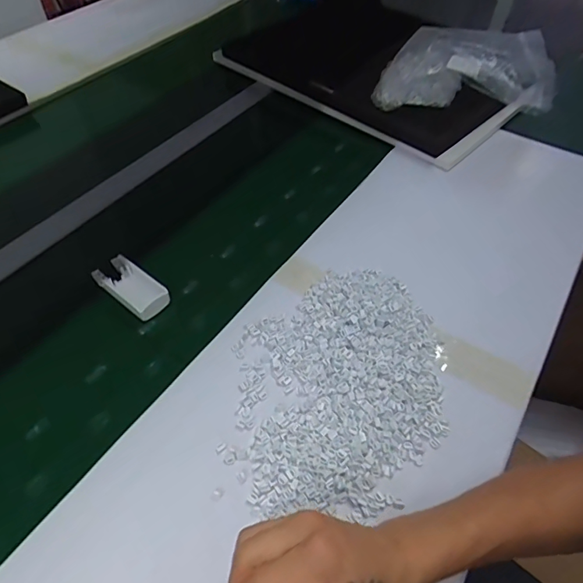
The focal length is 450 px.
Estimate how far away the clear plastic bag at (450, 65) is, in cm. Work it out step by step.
Edge pixels: (380, 74), (556, 77)
Real size ≈ 28.3 cm
Size in the image = √((556 − 380)² + (77 − 74)²) = 176 px
Depth = focal length × real size / size in the image = 450 × 28.3 / 176 = 72.4 cm
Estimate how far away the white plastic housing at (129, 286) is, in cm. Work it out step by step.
Edge pixels: (96, 270), (153, 317)
Real size ≈ 9.7 cm
Size in the image = √((153 − 96)² + (317 − 270)²) = 74 px
Depth = focal length × real size / size in the image = 450 × 9.7 / 74 = 59.0 cm
